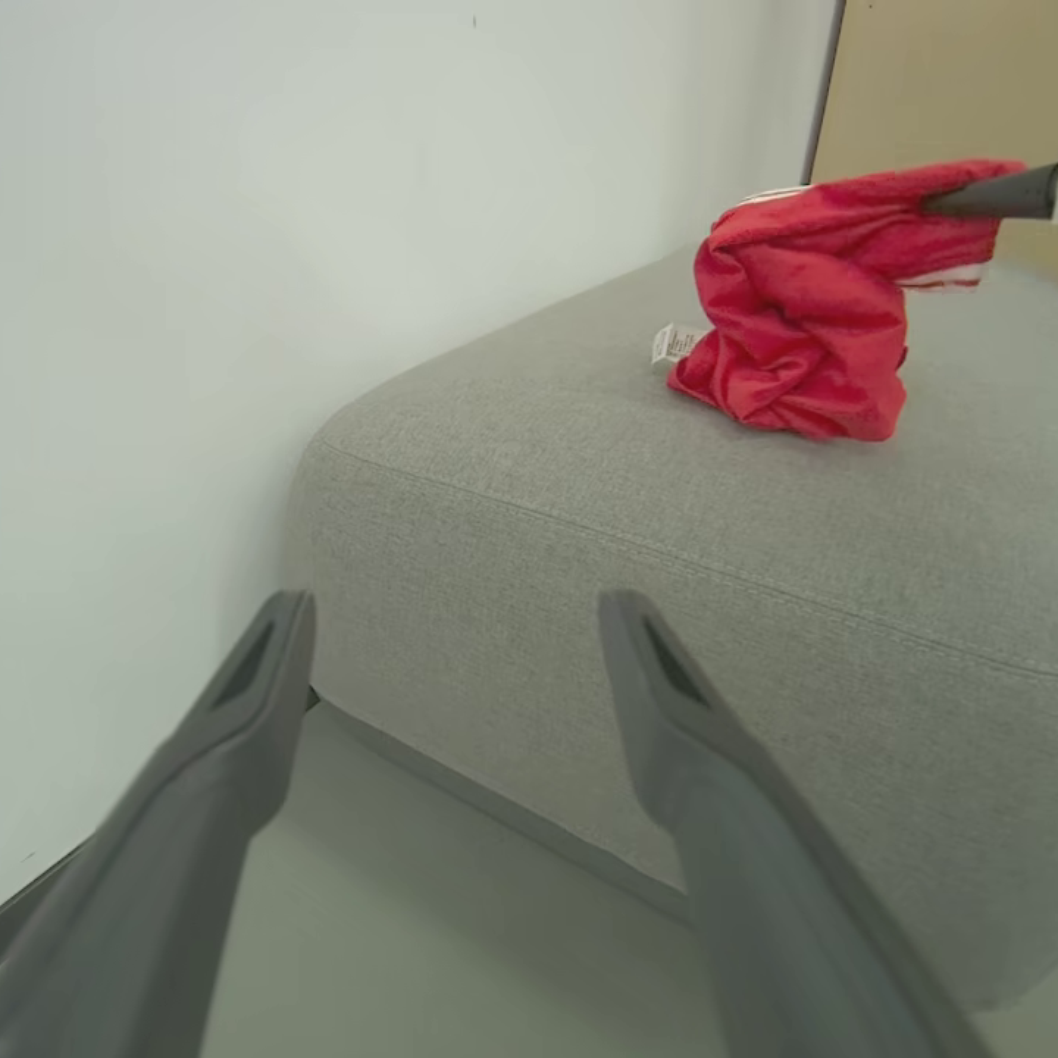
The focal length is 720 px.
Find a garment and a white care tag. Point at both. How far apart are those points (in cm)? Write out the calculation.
Garment: pixel (814, 252), depth ≈ 41.0 cm
White care tag: pixel (678, 340), depth ≈ 52.2 cm
Difference across the image ≈ 5.3 cm
Depth difference = 52.2 - 41.0 = 11.2 cm
Straight-line distance = sqrt(difference across the image^2 + depth difference^2) = sqrt(5.3^2 + 11.2^2) = 12.4 cm
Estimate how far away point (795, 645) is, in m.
0.355
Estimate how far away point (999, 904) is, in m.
0.331
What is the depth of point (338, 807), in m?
0.628
